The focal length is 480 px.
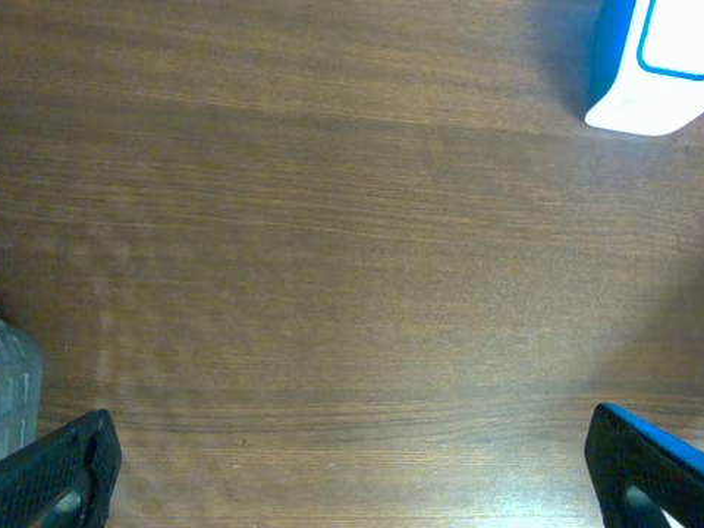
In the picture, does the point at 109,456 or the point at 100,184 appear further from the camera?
the point at 100,184

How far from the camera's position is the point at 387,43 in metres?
0.425

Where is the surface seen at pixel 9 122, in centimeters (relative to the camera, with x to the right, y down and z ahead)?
(-27.8, -11.5, 38.6)

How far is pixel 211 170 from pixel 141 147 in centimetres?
6.0

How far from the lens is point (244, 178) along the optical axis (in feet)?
1.319

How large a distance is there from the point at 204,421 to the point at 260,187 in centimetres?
19.7

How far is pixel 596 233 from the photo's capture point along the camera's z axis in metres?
0.431

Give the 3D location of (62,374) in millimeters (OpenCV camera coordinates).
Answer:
(-228, 87, 373)

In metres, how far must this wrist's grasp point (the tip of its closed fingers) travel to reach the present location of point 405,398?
0.318

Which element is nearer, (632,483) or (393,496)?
(632,483)

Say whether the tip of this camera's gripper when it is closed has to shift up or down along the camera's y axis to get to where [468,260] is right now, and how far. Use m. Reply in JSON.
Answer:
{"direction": "up", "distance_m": 0.037}

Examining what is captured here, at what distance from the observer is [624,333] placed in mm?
425

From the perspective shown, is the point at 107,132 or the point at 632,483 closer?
the point at 632,483

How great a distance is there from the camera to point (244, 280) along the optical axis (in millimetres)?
394

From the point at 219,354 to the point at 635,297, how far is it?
0.372 metres

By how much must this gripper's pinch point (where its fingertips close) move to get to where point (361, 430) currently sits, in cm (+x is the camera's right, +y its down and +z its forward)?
(0.8, 10.4, 29.8)

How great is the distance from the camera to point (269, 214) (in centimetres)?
40.1

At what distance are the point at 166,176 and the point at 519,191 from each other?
30.6 cm

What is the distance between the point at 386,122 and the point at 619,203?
0.228 meters

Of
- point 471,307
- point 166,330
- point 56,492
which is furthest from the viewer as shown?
point 471,307

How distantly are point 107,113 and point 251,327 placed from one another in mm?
214

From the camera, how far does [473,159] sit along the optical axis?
0.424 meters

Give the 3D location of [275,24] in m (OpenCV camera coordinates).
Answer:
(-0.067, -0.210, 0.416)

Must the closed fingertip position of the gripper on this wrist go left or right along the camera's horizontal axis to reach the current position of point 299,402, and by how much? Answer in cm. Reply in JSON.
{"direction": "left", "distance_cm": 4.3}

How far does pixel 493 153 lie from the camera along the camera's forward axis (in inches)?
16.81

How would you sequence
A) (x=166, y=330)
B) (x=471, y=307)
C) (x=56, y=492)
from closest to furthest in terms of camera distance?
(x=56, y=492), (x=166, y=330), (x=471, y=307)

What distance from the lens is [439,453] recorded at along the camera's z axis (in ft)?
1.307
